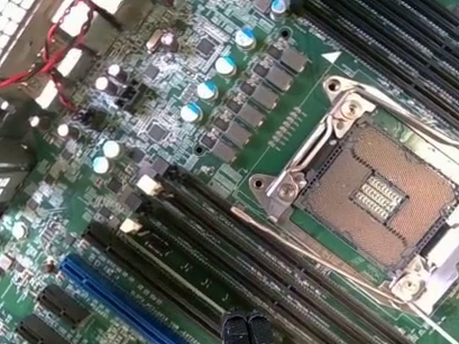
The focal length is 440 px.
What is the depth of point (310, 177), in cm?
20.4
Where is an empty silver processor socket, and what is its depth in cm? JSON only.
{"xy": [377, 194], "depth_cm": 20.1}
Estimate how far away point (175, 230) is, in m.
0.21
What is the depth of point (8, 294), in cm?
23.1
